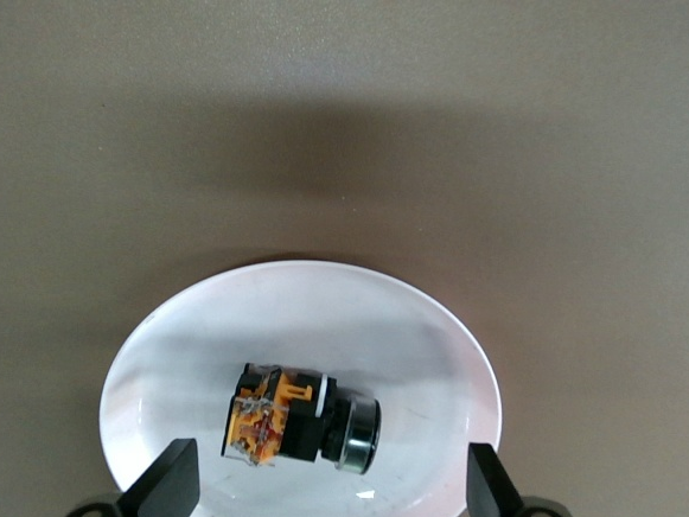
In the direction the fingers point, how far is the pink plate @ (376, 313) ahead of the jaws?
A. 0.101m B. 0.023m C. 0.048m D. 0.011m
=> C
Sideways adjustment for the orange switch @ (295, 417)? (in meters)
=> Left: 0.019m
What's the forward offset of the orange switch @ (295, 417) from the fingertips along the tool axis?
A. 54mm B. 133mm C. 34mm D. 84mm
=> C
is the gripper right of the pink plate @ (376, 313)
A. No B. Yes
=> A
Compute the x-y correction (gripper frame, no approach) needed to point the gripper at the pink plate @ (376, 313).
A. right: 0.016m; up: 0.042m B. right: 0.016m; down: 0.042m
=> A
